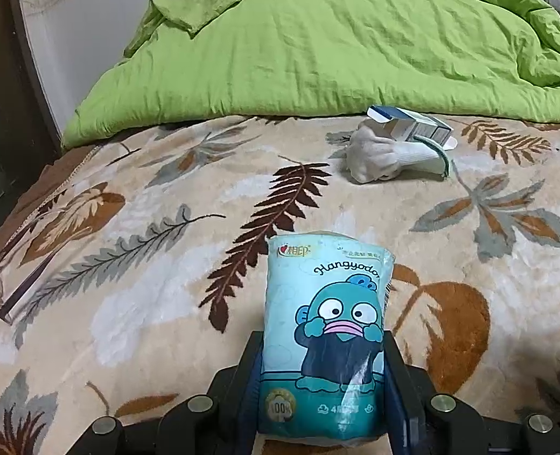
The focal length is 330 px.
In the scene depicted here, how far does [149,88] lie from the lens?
0.525 m

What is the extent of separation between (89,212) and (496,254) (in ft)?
1.432

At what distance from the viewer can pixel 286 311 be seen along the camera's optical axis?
0.106 meters

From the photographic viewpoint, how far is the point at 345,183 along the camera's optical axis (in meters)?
0.333

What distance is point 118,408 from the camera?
0.533ft

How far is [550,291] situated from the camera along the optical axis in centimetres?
17.5

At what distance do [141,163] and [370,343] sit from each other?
17.69 inches

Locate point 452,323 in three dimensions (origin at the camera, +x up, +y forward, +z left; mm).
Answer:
(-59, 179, -106)

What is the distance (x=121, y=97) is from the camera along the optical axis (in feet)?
1.766

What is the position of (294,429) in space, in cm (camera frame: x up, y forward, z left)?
(-5.8, 8.2, -0.3)

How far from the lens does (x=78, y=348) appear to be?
0.684 ft

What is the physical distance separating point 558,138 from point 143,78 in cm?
71.9

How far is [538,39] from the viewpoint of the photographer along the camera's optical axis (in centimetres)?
45.8

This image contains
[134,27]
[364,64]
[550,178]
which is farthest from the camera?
[134,27]

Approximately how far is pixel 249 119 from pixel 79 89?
824mm

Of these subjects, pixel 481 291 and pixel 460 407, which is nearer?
pixel 460 407

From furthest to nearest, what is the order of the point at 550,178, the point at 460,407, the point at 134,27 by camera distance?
the point at 134,27, the point at 550,178, the point at 460,407

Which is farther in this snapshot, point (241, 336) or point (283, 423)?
point (241, 336)

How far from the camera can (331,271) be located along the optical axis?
0.113 metres

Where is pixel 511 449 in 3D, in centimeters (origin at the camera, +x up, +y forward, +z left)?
(-5.2, 5.1, -5.4)

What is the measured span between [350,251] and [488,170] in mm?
295

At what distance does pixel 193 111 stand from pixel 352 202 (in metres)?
0.355

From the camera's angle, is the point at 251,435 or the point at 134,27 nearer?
the point at 251,435
